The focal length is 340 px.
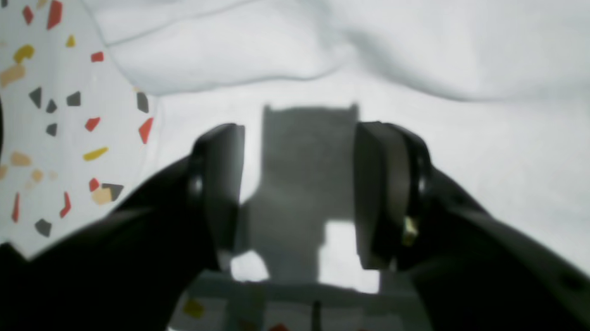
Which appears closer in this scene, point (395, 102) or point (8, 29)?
point (395, 102)

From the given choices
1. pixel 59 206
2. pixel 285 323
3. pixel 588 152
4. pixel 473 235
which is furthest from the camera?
pixel 59 206

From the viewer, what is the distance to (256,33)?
133 mm

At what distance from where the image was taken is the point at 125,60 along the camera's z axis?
152mm

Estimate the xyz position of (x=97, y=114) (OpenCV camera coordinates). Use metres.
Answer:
(-0.089, -0.023, 0.158)

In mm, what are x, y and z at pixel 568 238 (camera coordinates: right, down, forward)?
(84, 22, 101)

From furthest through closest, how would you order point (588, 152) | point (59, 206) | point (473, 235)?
point (59, 206) → point (588, 152) → point (473, 235)

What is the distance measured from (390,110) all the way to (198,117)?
76 mm

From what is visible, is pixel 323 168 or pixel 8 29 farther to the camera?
pixel 8 29

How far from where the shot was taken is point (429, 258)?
81mm

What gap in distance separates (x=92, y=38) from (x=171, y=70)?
0.046 metres

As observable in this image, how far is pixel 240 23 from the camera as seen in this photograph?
0.443 ft

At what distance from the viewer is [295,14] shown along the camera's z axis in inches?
5.01

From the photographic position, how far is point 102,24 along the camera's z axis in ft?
0.515

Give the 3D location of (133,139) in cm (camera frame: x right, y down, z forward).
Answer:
(-7.0, -1.1, 15.2)

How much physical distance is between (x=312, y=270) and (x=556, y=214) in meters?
0.082

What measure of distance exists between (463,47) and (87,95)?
15.7cm

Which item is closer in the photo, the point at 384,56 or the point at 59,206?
the point at 384,56

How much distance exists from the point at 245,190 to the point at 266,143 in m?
0.020

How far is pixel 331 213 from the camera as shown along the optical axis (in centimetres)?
12.7

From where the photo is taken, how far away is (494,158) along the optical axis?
10.9 cm

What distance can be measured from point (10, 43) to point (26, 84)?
0.024 m

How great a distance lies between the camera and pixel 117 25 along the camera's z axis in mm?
155
